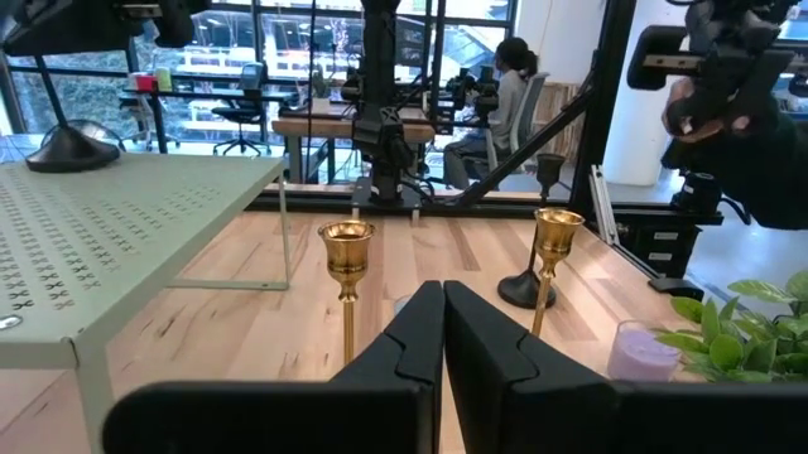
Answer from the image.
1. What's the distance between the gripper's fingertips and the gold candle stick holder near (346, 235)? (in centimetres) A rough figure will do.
about 14 cm
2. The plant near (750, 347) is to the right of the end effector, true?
yes
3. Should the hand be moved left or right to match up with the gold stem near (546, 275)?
right
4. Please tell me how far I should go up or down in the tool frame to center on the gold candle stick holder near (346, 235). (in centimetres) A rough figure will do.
3 cm down
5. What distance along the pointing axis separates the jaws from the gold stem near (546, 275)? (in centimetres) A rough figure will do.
about 16 cm
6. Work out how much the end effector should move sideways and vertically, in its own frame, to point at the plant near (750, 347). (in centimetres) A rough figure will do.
16 cm right, 7 cm down
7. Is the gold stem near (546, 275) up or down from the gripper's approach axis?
down
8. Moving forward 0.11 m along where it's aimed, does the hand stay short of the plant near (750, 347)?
no
